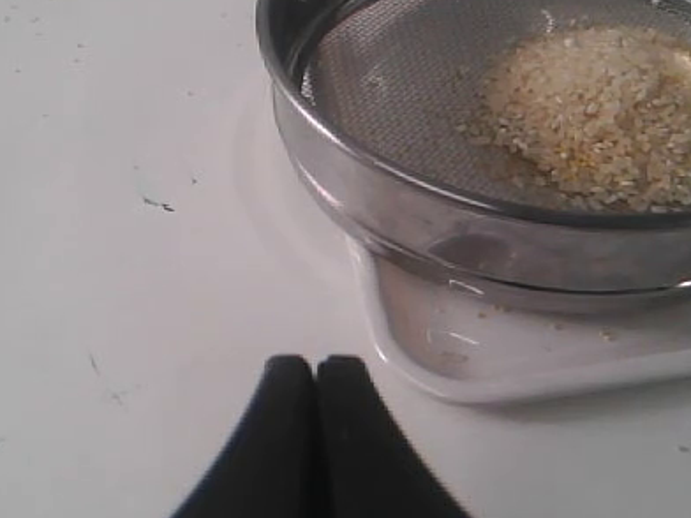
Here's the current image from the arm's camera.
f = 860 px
sensor-to-surface at (638, 90) distance	30.7 cm
the surface at (71, 272) distance from the surface at (434, 374)	13.2 cm
camera range to the surface at (193, 277)	29.9 cm
